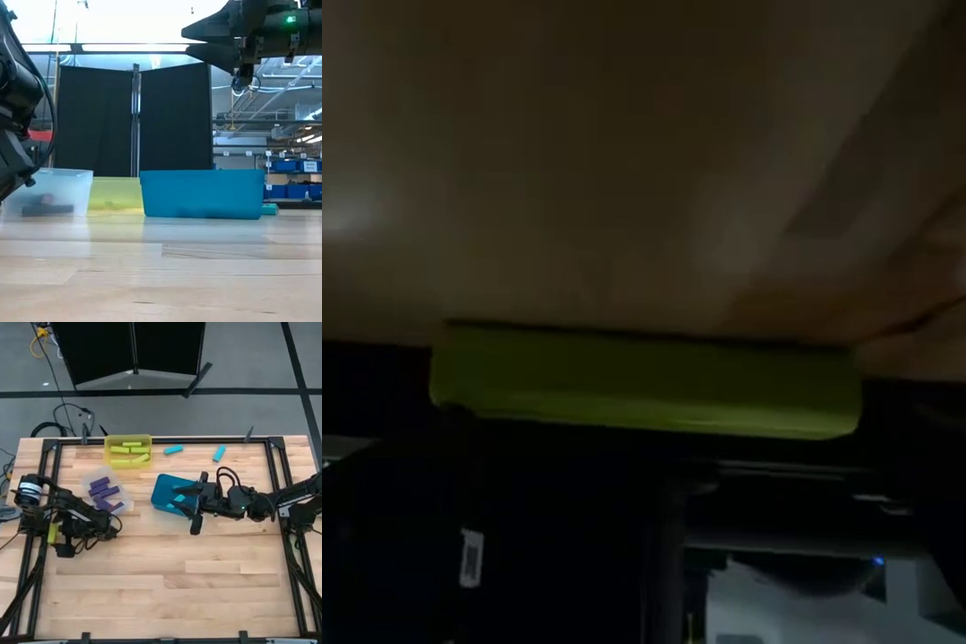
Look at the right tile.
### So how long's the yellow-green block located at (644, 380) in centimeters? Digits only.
7.9

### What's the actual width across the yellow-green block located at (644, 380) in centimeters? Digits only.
1.8

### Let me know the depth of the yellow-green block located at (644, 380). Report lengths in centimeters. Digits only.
10.5

